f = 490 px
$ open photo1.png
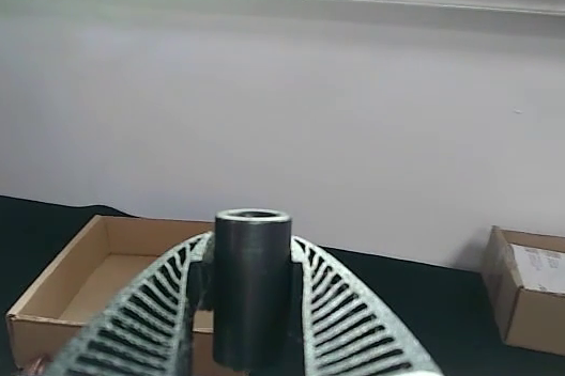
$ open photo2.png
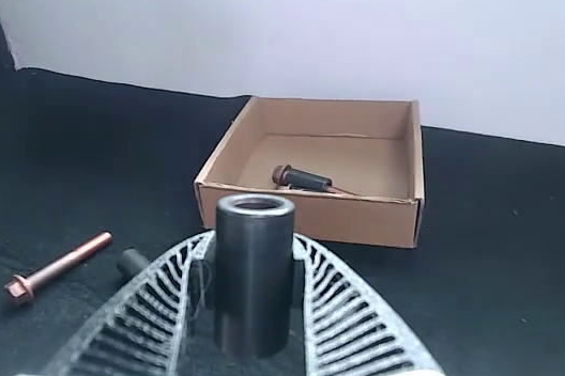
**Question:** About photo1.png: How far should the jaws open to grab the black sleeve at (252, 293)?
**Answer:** 2 cm

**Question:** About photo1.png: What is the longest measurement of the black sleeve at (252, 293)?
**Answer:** 4 cm

